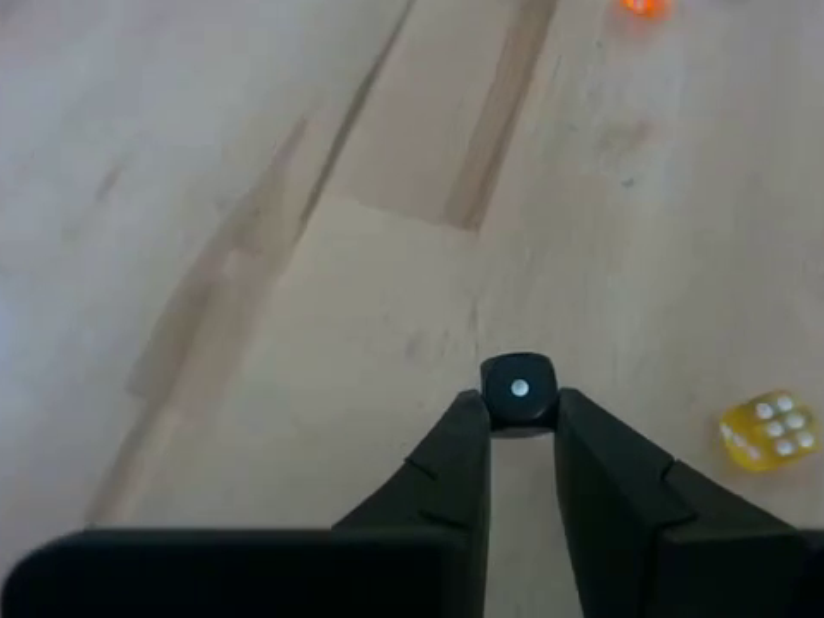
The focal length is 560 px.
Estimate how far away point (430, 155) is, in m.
0.152
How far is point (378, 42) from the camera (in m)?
0.168
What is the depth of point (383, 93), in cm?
16.0
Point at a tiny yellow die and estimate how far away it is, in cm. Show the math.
Location: (768, 428)
Endpoints: (728, 450), (811, 413)
Size in pixels = sqrt((811 - 728)**2 + (450 - 413)**2) = 91 px
Physical size ~ 1.8 cm
Depth = focal length * physical size / size in pixels = 560 * 1.8 / 91 = 11.1 cm
